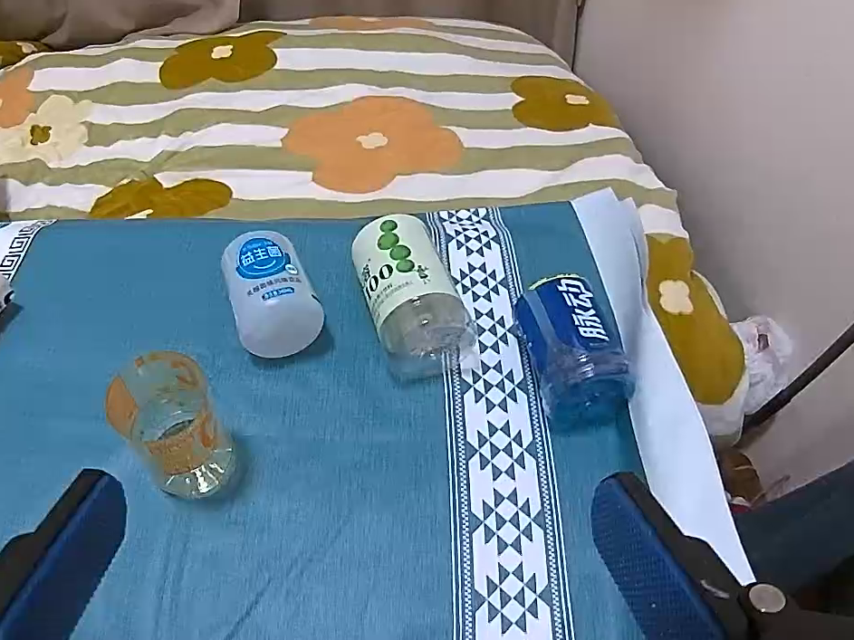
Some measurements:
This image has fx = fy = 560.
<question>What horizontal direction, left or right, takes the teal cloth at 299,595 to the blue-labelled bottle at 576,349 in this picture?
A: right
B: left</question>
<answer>A</answer>
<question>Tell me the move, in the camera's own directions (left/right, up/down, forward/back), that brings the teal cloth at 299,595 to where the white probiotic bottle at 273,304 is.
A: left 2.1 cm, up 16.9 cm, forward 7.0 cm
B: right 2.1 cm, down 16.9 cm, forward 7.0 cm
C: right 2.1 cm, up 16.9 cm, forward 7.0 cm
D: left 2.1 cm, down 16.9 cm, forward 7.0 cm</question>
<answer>A</answer>
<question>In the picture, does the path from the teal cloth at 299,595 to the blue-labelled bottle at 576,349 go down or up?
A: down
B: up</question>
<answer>B</answer>
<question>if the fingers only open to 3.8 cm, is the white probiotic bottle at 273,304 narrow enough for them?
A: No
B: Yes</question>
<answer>A</answer>
